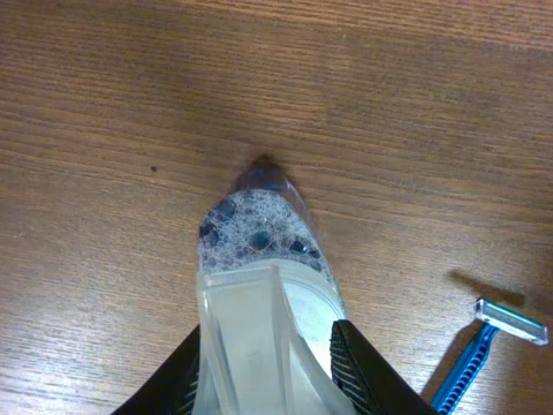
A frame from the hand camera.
what depth is pixel (59, 202) at
Give it in centimeters.

Approx. 23.5 centimeters.

which one is more distant pixel (190, 367) or pixel (72, 195)

Pixel (72, 195).

12 centimeters — is pixel (406, 392) closer than that to the camera? Reply YES or NO.

YES.

How far would I have to move to get from pixel (59, 202) to pixel (72, 195) in a straight line, in centimeters?

Approx. 1.0 centimeters.

depth of pixel (237, 38)
Give it in centimeters.

Approx. 20.8 centimeters.

What's the depth to pixel (527, 107), in centimeters?

Approx. 20.2 centimeters.

Between pixel (190, 367) and pixel (527, 107), how far is it, in centimeters?

Approx. 22.0 centimeters.

